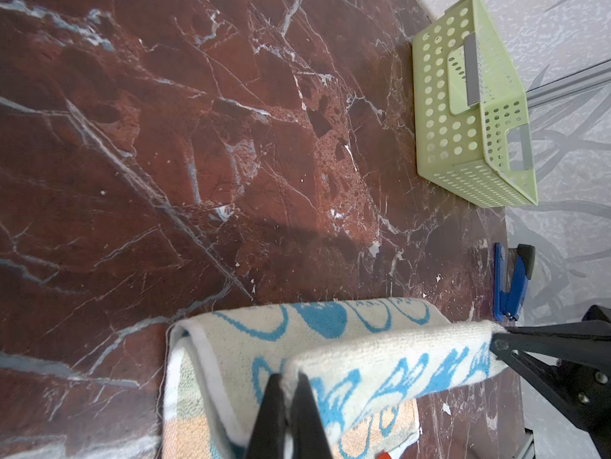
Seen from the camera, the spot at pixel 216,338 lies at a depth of 4.9 inches.
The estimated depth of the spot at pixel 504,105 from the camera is 21.8 inches.
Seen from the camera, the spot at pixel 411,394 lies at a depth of 6.6 inches.
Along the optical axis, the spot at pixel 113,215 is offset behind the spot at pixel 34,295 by 0.9 inches.
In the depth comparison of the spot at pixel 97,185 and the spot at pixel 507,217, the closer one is the spot at pixel 97,185.
